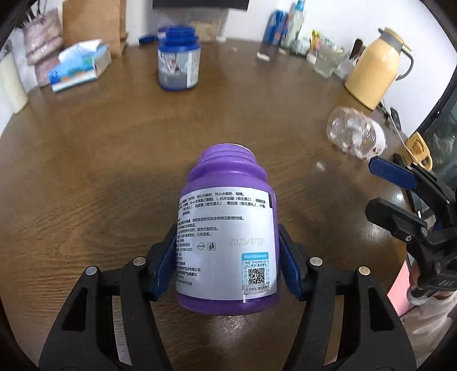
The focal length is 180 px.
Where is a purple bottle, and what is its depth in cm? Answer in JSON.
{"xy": [227, 244], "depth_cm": 7.5}
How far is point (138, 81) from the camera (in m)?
0.241
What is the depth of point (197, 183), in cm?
9.4
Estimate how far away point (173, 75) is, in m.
0.209
